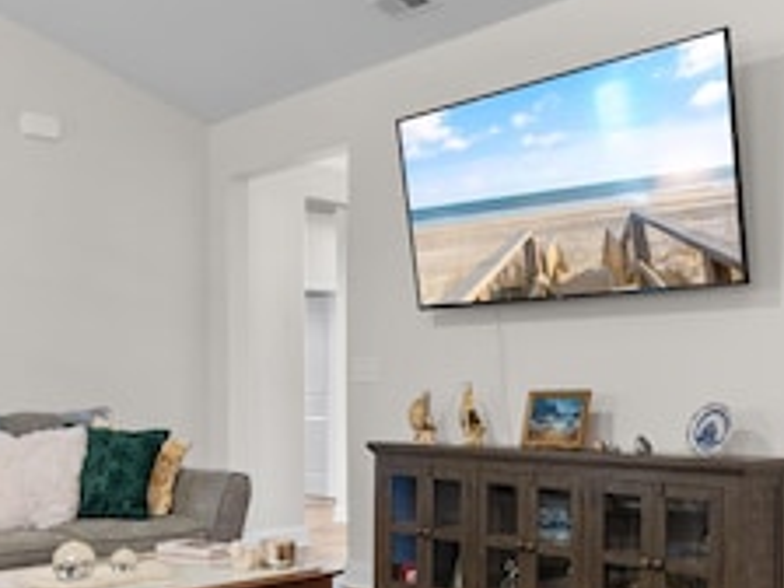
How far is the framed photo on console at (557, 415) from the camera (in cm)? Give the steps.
Edge pixels: (522, 419), (590, 419)
Physical span ≈ 26.5 cm
Span in pixels = 590 - 522 = 68 px
Focal length ≈ 1010 px
Distance = focal length * physical span / span in pixels = 1010 * 26.5 / 68 = 393.6 cm
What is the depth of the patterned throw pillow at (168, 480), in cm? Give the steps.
Edge pixels: (177, 435), (154, 517)
Physical span ≈ 35.0 cm
Span in pixels = sqrt((177 - 154)^2 + (517 - 435)^2) = 85 px
Distance = focal length * physical span / span in pixels = 1010 * 35.0 / 85 = 415.9 cm
